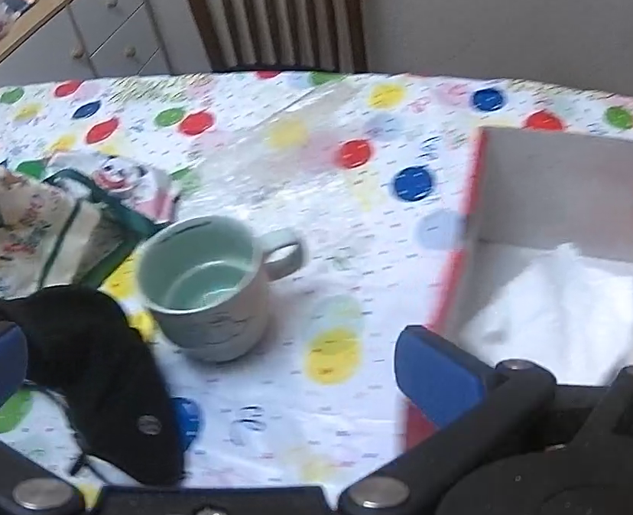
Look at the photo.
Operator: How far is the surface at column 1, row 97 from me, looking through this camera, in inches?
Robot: 30.1 in
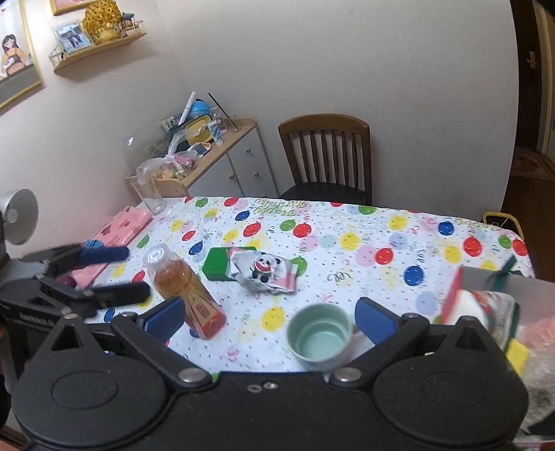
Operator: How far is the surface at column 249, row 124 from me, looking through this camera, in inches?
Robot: 49.7 in
